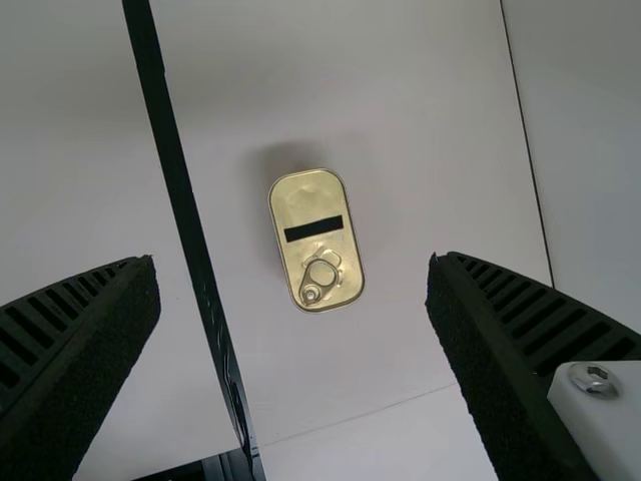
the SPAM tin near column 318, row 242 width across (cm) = 6
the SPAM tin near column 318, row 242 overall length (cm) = 10
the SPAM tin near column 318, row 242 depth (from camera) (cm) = 28
